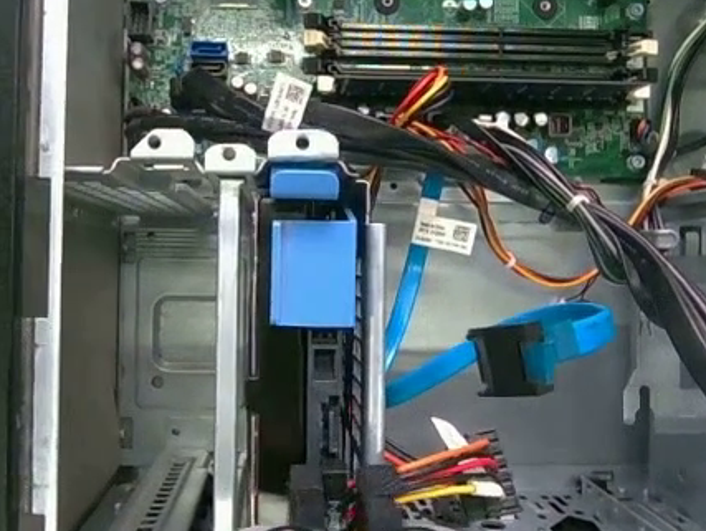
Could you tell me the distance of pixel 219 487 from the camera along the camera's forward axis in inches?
6.38

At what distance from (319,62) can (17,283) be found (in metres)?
0.188

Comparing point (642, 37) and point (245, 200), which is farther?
point (642, 37)

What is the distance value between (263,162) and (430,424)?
202mm

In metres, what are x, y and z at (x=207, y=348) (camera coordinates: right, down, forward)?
(-0.069, 0.039, 0.309)

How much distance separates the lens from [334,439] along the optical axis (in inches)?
6.57

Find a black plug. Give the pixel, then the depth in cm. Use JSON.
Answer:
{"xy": [496, 472], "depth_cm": 18.7}

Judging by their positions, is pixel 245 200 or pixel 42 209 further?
pixel 245 200

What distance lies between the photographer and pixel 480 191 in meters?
0.270

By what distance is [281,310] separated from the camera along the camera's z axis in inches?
6.30

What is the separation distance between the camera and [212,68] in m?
0.287

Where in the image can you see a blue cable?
(553, 334)

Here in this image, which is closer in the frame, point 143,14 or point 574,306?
point 574,306

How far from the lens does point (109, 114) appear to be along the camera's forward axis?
0.834 feet

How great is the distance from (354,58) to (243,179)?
154mm

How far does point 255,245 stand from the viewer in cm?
16.5

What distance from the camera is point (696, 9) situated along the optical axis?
0.329 m

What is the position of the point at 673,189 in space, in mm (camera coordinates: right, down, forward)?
(138, -33, 293)

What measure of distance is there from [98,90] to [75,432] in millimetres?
123
